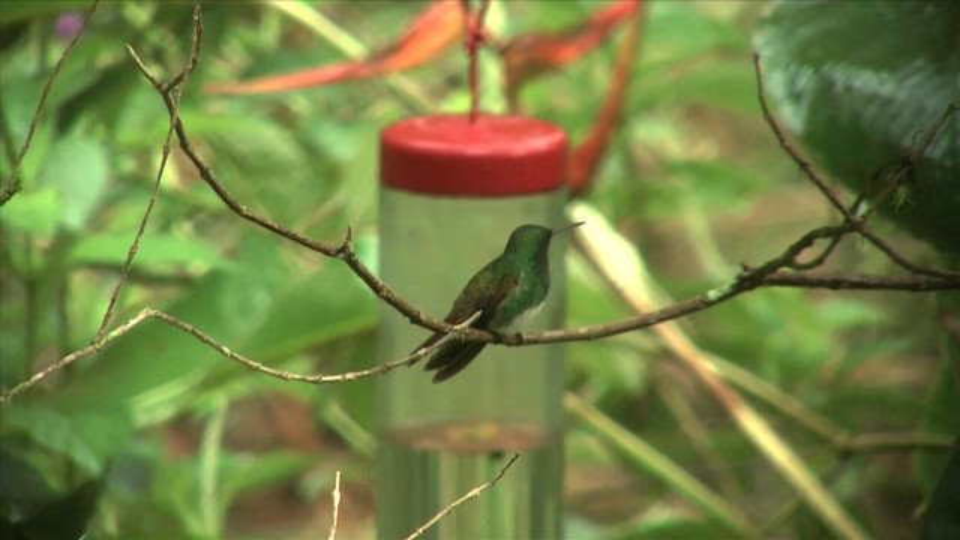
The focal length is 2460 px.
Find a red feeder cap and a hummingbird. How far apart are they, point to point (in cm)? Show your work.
Red feeder cap: at (473, 155), depth ≈ 111.0 cm
Hummingbird: at (498, 297), depth ≈ 102.9 cm
Offset across the image ≈ 6.4 cm
Depth offset = 111.0 − 102.9 = 8.1 cm
Straight-line distance = √(offset across the image² + depth offset²) = √(6.4² + 8.1²) = 10.3 cm
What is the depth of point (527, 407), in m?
1.25
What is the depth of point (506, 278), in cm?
103.1
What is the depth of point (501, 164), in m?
1.11
